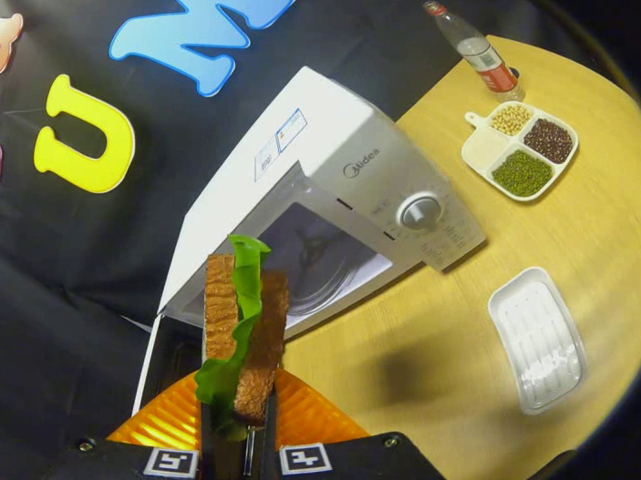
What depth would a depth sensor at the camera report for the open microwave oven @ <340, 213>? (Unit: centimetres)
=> The camera is 29.2 cm from the open microwave oven @ <340, 213>.
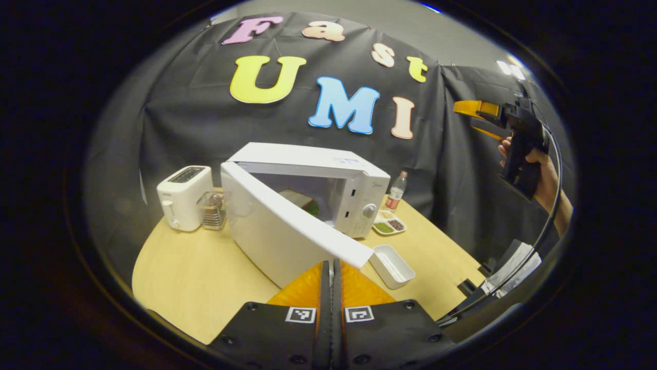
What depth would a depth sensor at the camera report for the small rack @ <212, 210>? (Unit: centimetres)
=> The camera is 43.0 cm from the small rack @ <212, 210>.
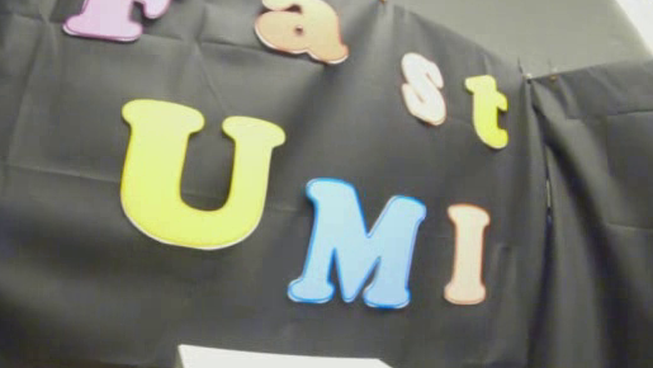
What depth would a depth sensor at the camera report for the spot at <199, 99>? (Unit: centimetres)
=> The camera is 87.1 cm from the spot at <199, 99>.
